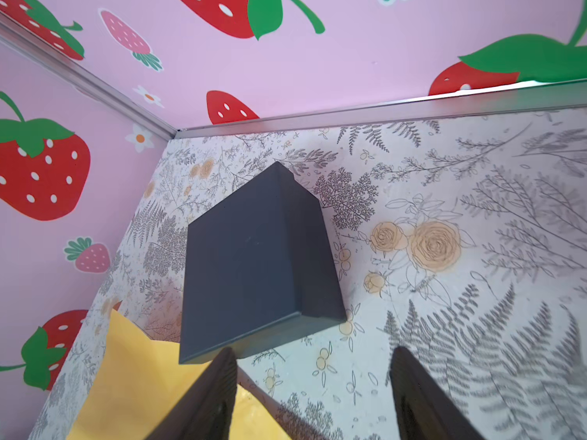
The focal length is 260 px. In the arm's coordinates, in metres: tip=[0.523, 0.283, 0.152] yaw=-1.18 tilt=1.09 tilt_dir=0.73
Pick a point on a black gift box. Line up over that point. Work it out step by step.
Black gift box: at (262, 293)
Spot straight below the gripper: (410, 368)
Offset right in the image ≈ -0.080 m
Offset up in the image ≈ 0.046 m
Image right, in the arm's axes = (cos(yaw), sin(yaw)) = (cos(-1.18), sin(-1.18)) = (0.381, -0.925)
Image up, in the arm's axes = (-sin(yaw), cos(yaw)) = (0.925, 0.381)
Move = offset right × image right + offset up × image up = -0.080 × (0.381, -0.925) + 0.046 × (0.925, 0.381) = (0.012, 0.092) m
Goal = tip + move = (0.523, 0.283) + (0.012, 0.092) = (0.535, 0.375) m
Distance to move = √(0.012² + 0.092²) = 0.093 m
Lined up before moving (within 0.02 m)? 0.093 ≥ 0.02, so no
